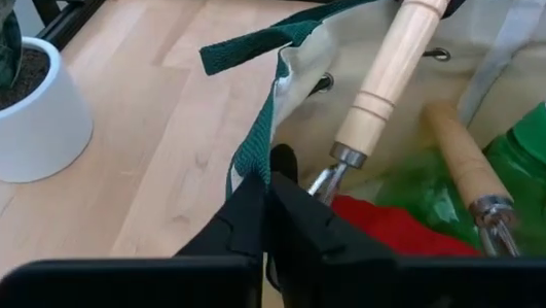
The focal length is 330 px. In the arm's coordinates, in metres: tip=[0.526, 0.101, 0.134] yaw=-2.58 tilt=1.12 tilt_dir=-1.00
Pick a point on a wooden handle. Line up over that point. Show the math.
Wooden handle: pixel (426, 2)
Where the gripper would land: (259, 183)
Error right in the image ≈ 0.070 m
Error up in the image ≈ 0.066 m
Image right, in the arm's axes = (cos(yaw), sin(yaw)) = (cos(-2.58), sin(-2.58)) = (-0.846, -0.533)
Image up, in the arm's axes = (-sin(yaw), cos(yaw)) = (0.533, -0.846)
Move = error right · image right + error up · image up = 0.070 · (-0.846, -0.533) + 0.066 · (0.533, -0.846) = (-0.024, -0.093) m
New position = tip + move = (0.526, 0.101) + (-0.024, -0.093) = (0.502, 0.008) m
Length of the move = √((-0.024)² + (-0.093)²) = 0.096 m
Lined up before moving (within 0.02 m)? 0.096 ≥ 0.02, so no
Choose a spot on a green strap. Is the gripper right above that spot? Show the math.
Green strap: pixel (224, 55)
Where the gripper would land: (259, 183)
Error right in the image ≈ -0.012 m
Error up in the image ≈ 0.076 m
Image right, in the arm's axes = (cos(yaw), sin(yaw)) = (cos(-2.58), sin(-2.58)) = (-0.846, -0.533)
Image up, in the arm's axes = (-sin(yaw), cos(yaw)) = (0.533, -0.846)
Move = error right · image right + error up · image up = -0.012 · (-0.846, -0.533) + 0.076 · (0.533, -0.846) = (0.051, -0.058) m
New position = tip + move = (0.526, 0.101) + (0.051, -0.058) = (0.577, 0.043) m
Length of the move = √(0.051² + (-0.058)²) = 0.077 m
Lined up (within 0.02 m)? 0.077 ≥ 0.02, so no
